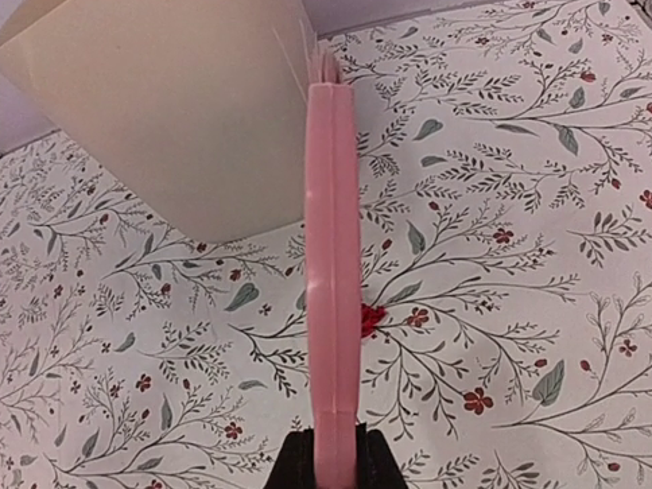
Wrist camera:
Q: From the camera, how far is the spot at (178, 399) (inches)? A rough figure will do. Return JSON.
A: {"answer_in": 14}
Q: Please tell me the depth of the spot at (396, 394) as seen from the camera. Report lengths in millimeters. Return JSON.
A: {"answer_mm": 302}
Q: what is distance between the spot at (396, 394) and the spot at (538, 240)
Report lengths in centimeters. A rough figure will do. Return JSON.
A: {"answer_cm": 15}
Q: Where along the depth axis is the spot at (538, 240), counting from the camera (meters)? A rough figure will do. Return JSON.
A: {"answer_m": 0.32}
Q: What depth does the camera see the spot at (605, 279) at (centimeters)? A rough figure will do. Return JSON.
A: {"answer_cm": 29}
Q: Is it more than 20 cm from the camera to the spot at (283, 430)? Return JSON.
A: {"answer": true}
